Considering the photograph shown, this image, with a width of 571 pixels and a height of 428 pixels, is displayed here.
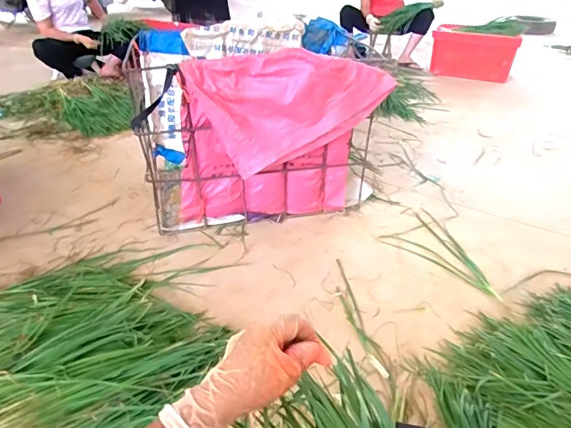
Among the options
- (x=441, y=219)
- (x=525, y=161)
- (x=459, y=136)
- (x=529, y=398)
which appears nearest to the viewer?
(x=529, y=398)

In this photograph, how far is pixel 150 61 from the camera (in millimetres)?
1629

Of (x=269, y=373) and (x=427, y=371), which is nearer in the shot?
(x=269, y=373)

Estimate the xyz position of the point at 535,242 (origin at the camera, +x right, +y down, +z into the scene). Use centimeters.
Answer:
(87.5, 10.1, 150.2)

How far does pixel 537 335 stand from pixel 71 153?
200.6 cm

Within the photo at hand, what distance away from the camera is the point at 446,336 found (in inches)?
45.78

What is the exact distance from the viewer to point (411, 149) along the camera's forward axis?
2.168 m

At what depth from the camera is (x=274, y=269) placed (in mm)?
1359

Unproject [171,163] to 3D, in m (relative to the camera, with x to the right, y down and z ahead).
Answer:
(-0.503, -0.222, 1.893)

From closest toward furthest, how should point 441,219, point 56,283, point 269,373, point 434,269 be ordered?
point 269,373 → point 56,283 → point 434,269 → point 441,219

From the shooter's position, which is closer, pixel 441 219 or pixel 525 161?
pixel 441 219

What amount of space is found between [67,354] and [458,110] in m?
2.483

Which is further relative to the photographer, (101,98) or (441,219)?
(101,98)

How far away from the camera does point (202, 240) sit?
1.472 m

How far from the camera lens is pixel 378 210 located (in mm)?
1675

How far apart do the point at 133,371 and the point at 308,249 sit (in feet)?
2.230

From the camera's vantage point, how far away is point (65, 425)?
0.850 metres

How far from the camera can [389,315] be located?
1.221 metres

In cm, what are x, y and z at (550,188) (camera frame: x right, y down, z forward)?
(110.7, -10.8, 179.2)

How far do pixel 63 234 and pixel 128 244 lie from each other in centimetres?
25.1

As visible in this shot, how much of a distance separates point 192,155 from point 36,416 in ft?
2.673

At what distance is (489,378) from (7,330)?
3.813ft

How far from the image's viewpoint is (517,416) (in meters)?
0.939
